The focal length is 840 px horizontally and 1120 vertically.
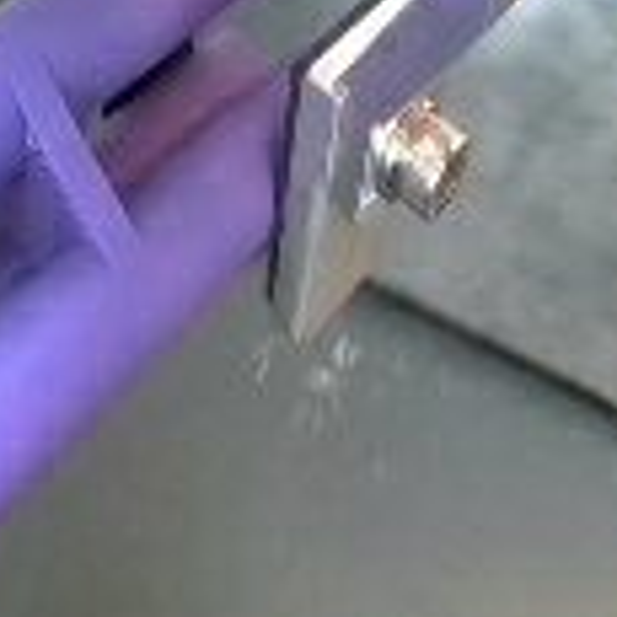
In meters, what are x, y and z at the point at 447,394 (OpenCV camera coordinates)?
(0.057, 0.027, 0.366)

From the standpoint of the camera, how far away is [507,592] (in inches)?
12.89

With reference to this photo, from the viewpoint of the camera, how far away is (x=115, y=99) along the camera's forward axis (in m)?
0.142

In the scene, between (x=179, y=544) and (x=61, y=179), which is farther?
(x=179, y=544)

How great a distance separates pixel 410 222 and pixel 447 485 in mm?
86

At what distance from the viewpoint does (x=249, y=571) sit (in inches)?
12.12

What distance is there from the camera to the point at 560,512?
1.148 ft

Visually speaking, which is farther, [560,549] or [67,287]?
[560,549]

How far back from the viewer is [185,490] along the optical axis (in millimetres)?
317

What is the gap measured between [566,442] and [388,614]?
103 millimetres

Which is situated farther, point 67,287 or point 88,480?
point 88,480

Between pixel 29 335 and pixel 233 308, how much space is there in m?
0.254

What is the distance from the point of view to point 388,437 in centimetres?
35.0

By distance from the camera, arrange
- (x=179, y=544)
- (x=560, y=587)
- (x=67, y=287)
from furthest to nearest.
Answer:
1. (x=560, y=587)
2. (x=179, y=544)
3. (x=67, y=287)

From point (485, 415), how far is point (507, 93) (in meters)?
0.100

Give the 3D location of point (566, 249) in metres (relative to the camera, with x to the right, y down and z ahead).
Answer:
(0.104, -0.018, 0.367)

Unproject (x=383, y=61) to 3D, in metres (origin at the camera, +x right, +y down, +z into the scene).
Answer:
(0.010, -0.027, 0.126)

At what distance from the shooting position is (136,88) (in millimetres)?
144

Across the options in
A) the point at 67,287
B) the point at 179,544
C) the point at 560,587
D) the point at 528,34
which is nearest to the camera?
the point at 67,287

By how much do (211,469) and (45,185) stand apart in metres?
0.216

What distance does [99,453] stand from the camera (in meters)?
0.316

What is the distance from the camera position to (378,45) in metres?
0.126

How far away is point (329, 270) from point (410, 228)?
0.779 ft
